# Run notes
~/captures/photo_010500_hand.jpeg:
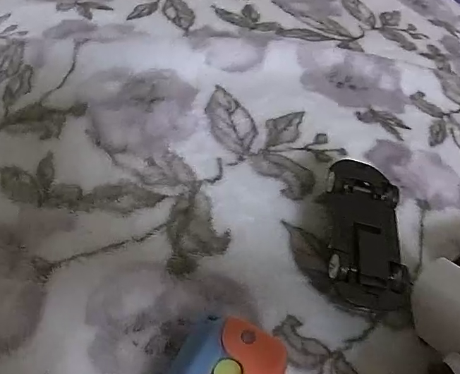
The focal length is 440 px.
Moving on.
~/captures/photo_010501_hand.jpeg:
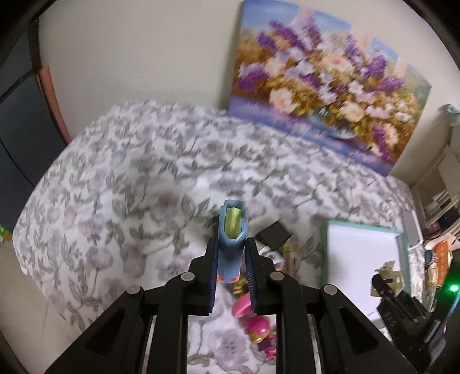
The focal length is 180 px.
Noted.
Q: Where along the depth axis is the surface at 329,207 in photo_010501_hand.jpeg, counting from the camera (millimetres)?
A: 343 mm
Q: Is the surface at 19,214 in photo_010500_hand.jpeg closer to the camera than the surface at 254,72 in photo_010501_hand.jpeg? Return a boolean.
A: true
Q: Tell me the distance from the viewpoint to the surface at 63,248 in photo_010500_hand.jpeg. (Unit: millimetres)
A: 177 mm
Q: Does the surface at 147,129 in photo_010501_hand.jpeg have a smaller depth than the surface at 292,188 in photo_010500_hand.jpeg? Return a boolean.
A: false
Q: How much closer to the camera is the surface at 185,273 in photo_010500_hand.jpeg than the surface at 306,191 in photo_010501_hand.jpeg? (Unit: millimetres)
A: 184 mm
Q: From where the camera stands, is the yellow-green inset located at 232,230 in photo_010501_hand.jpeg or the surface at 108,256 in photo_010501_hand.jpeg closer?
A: the yellow-green inset located at 232,230 in photo_010501_hand.jpeg
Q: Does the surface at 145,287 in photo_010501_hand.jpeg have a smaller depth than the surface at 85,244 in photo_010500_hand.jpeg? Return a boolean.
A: false
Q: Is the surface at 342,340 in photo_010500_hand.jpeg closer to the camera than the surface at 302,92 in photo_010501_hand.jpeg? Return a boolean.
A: true
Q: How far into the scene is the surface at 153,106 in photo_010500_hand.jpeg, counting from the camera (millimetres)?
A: 228 mm
